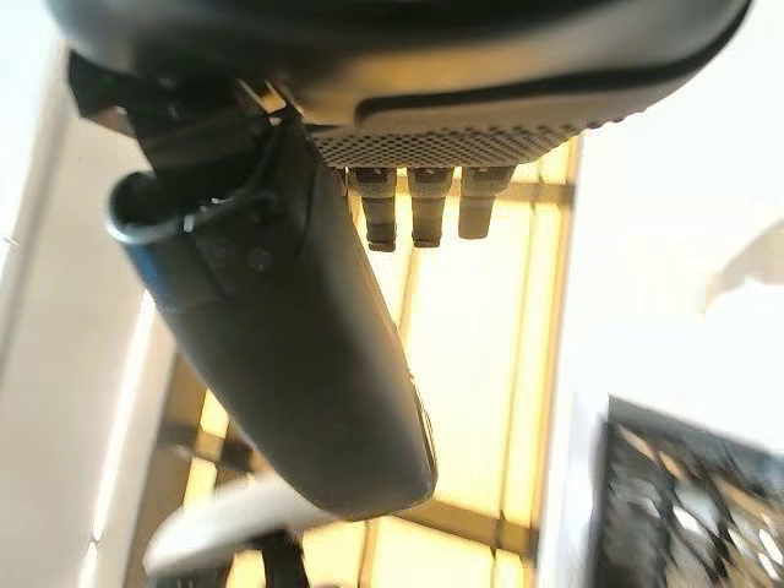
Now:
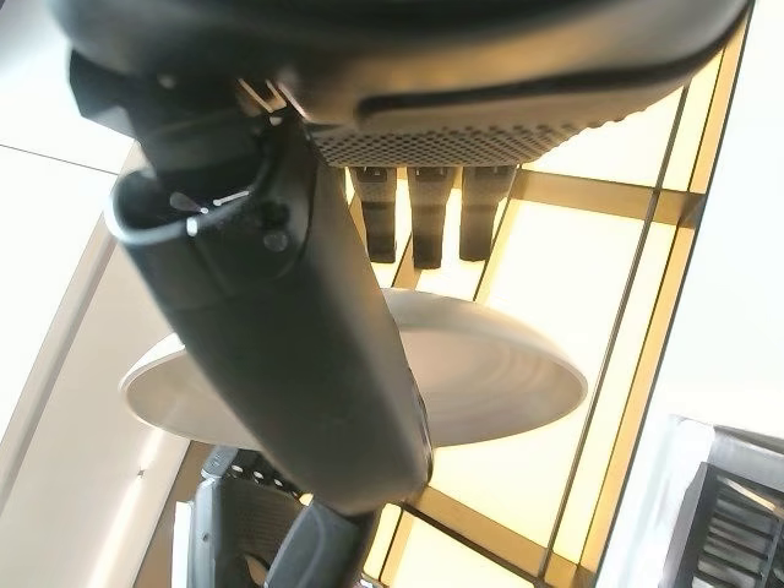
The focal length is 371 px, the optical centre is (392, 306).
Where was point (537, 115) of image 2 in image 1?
on the gripper
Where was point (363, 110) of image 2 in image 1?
on the gripper
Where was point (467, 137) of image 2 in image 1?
on the gripper
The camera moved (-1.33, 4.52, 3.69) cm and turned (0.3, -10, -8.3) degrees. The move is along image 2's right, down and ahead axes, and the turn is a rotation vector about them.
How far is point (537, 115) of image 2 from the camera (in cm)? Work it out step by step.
In image 1: it moves with the camera, so can't triangulate
Depth ≈ 5.6 cm
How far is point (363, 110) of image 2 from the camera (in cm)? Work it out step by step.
In image 1: it moves with the camera, so can't triangulate
Depth ≈ 5.3 cm
